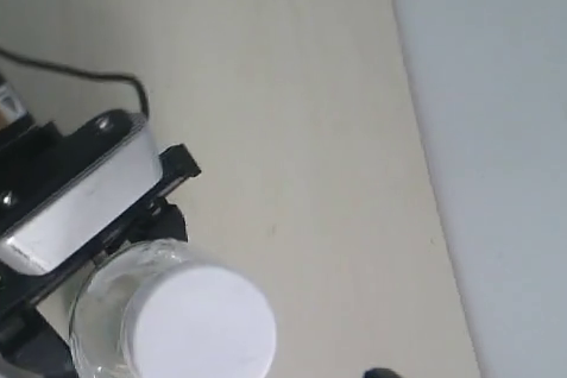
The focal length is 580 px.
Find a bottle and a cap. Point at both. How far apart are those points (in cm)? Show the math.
Bottle: pixel (174, 333), depth ≈ 15.3 cm
Cap: pixel (197, 326), depth ≈ 15.4 cm
Offset across the image ≈ 0.6 cm
Depth offset = 15.4 − 15.3 = 0.1 cm
Distance = √(offset across the image² + depth offset²) = √(0.6² + 0.1²) = 0.6 cm
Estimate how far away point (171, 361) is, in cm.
15.2
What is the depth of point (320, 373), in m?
0.42
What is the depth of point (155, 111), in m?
0.41
